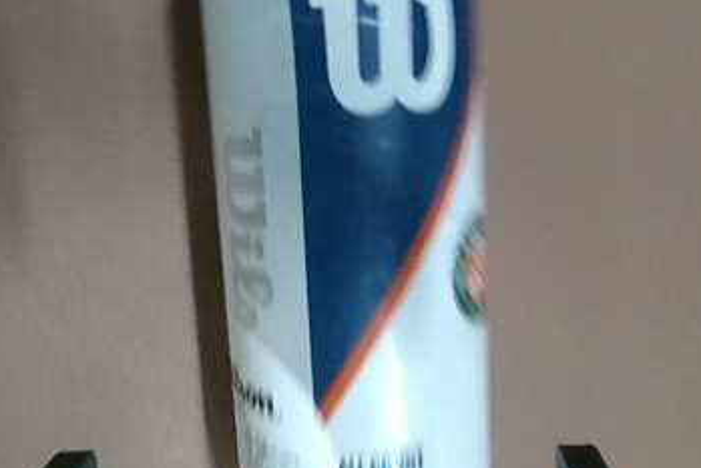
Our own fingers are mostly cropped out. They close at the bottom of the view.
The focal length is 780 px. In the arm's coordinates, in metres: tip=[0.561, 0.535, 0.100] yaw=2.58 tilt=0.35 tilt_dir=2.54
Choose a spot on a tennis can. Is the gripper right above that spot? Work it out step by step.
Tennis can: at (358, 276)
Spot straight below the gripper: (286, 395)
Gap right in the image ≈ 0.017 m
Gap up in the image ≈ 0.032 m
Image right, in the arm's axes = (cos(yaw), sin(yaw)) = (cos(2.58), sin(2.58)) = (-0.846, 0.533)
Image up, in the arm's axes = (-sin(yaw), cos(yaw)) = (-0.533, -0.846)
Move = gap right * image right + gap up * image up = 0.017 * (-0.846, 0.533) + 0.032 * (-0.533, -0.846) = (-0.031, -0.018) m
Goal = tip + move = (0.561, 0.535) + (-0.031, -0.018) = (0.530, 0.517) m
Distance to move = sqrt((-0.031)^2 + (-0.018)^2) = 0.036 m
Lined up (within 0.02 m)? 0.036 >= 0.02, so no
